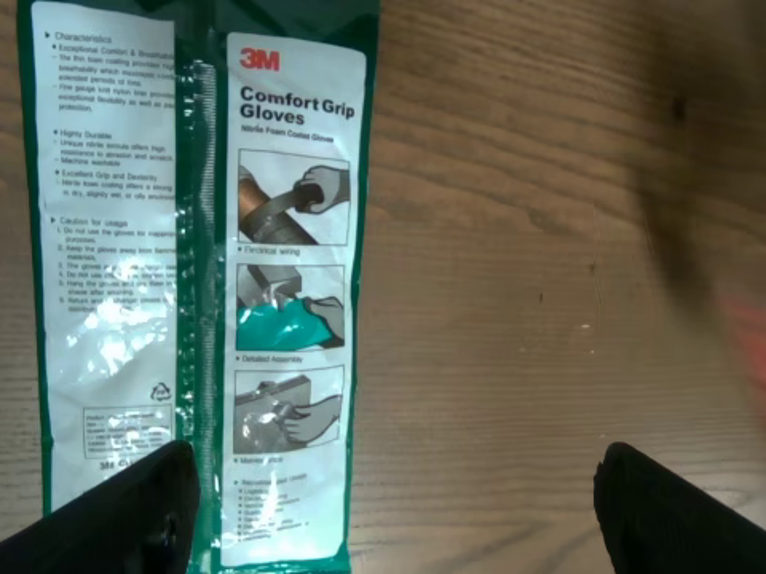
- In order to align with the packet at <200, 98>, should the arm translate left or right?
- left
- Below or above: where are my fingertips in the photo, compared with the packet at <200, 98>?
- below
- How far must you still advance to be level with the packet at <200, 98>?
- 148 millimetres
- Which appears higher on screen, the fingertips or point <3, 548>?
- the fingertips
